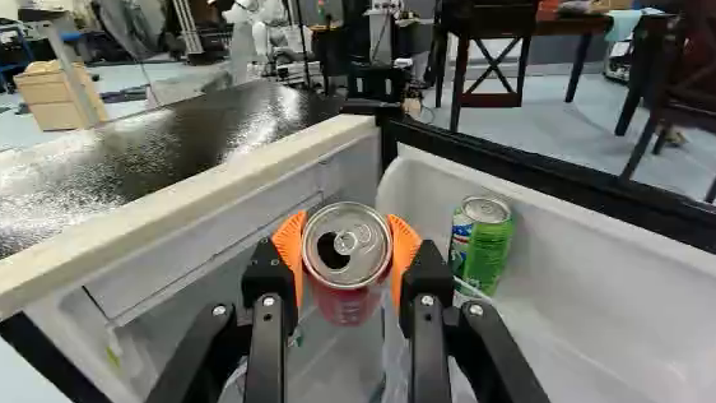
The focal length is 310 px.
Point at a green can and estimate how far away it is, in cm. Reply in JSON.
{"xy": [482, 219], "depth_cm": 32.2}
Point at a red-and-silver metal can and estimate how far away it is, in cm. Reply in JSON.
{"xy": [345, 239], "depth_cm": 18.5}
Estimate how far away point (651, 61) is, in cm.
188.5
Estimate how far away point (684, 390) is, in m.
0.263
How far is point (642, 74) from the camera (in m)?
1.905
